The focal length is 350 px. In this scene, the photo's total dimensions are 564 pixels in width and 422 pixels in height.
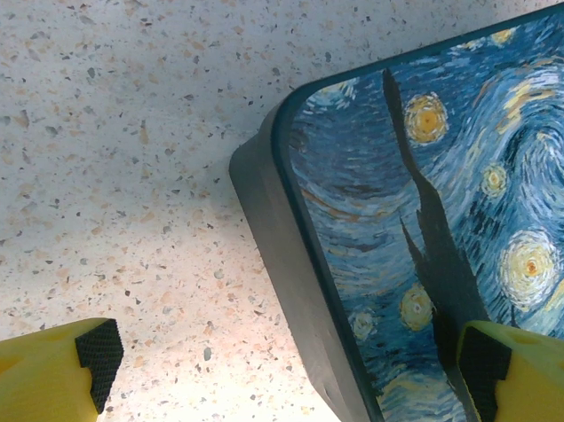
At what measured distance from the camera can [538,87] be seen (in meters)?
0.097

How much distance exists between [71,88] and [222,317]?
107mm

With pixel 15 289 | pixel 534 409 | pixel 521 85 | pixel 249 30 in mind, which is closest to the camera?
pixel 534 409

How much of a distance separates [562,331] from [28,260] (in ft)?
0.585

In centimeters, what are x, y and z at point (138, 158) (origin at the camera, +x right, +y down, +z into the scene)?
(-5.6, -2.1, 13.5)

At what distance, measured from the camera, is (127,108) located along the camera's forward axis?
5.23 inches

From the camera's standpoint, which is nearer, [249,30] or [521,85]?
[521,85]

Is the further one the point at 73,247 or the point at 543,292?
the point at 73,247

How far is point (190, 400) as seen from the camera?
5.62 inches

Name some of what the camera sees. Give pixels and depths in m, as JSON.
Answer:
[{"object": "box", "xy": [424, 221], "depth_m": 0.088}]

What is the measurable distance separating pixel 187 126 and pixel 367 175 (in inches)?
3.41

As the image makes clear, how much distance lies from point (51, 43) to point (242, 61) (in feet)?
0.232

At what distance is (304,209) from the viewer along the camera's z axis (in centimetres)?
7.7

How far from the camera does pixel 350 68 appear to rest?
0.162 m

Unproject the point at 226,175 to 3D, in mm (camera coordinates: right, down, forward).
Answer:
(-23, -15, 145)

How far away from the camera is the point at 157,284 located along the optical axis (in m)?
0.138

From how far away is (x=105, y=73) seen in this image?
0.428ft

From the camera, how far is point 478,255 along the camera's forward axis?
0.305 ft
